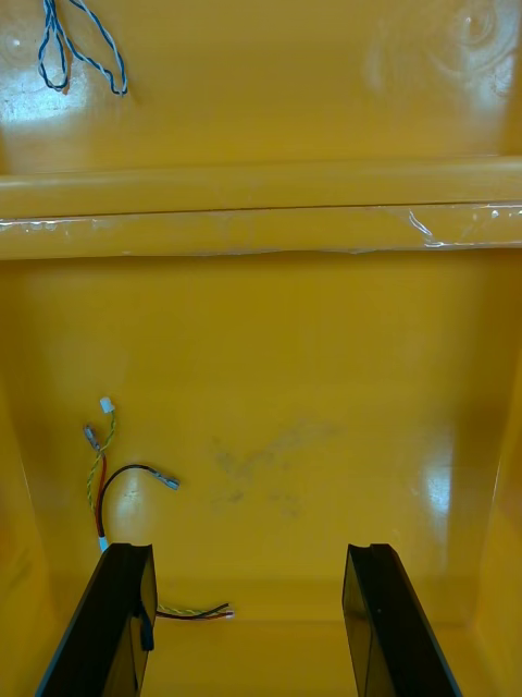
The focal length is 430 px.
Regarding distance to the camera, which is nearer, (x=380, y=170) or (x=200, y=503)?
(x=380, y=170)

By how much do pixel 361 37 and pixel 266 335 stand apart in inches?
5.78

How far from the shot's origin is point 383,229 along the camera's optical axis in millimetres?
157

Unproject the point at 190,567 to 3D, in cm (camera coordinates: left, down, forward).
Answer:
(4.2, 15.2, 29.6)

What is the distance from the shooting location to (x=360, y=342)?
0.24m

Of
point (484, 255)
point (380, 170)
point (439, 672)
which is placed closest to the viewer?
point (439, 672)

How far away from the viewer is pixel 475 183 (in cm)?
15.1

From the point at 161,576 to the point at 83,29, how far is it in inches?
12.72

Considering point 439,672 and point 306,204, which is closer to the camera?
point 439,672

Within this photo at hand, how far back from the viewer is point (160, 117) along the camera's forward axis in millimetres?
204

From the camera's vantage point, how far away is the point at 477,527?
10.87 inches

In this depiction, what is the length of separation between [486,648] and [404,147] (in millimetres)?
316

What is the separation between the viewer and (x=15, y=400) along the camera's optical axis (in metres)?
0.26

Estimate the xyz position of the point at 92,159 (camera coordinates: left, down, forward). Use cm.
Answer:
(7.9, -9.4, 21.2)

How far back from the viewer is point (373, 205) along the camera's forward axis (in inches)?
6.08

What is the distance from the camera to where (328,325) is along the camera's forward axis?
0.23 meters

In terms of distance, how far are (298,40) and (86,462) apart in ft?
0.85

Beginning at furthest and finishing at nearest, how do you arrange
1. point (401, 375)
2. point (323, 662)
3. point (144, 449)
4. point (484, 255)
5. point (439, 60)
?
point (323, 662), point (144, 449), point (401, 375), point (484, 255), point (439, 60)

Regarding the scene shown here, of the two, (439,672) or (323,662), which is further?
(323,662)

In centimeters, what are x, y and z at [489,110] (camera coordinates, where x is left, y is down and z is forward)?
(-11.2, -11.2, 19.9)

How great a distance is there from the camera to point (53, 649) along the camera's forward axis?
29.8cm

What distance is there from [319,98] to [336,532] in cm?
25.2

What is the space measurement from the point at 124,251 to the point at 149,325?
79 mm
